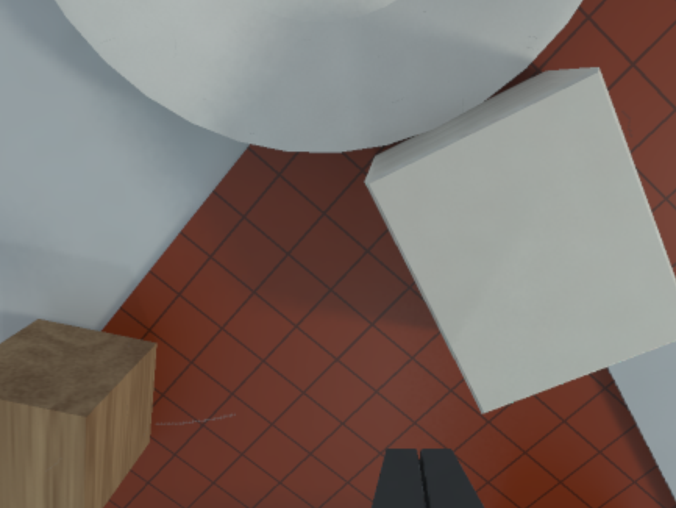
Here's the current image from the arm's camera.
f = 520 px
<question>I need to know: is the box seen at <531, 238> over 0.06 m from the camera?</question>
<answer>yep</answer>
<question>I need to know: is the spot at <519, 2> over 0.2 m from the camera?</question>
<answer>nope</answer>
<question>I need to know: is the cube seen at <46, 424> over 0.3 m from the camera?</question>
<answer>nope</answer>
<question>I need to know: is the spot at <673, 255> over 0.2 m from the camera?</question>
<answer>nope</answer>
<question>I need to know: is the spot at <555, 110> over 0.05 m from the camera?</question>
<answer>yep</answer>
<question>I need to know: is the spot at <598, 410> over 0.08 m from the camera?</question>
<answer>yep</answer>
